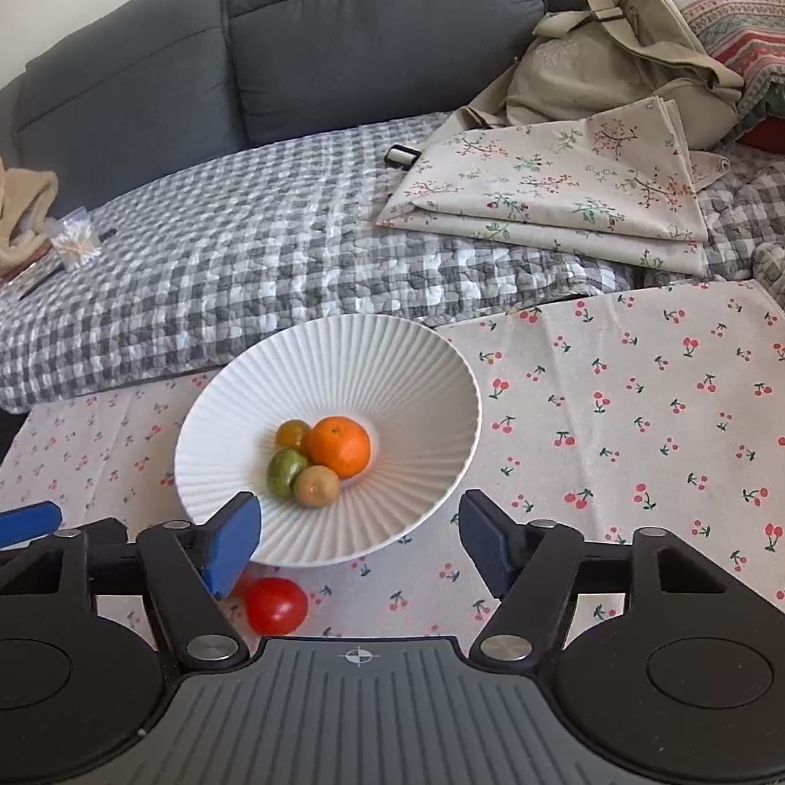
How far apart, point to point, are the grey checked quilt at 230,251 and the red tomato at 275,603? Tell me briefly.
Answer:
I'd say 15 inches.
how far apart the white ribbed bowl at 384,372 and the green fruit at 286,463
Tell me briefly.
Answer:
Straight line: 4 inches.
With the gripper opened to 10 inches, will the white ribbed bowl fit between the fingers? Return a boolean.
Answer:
True
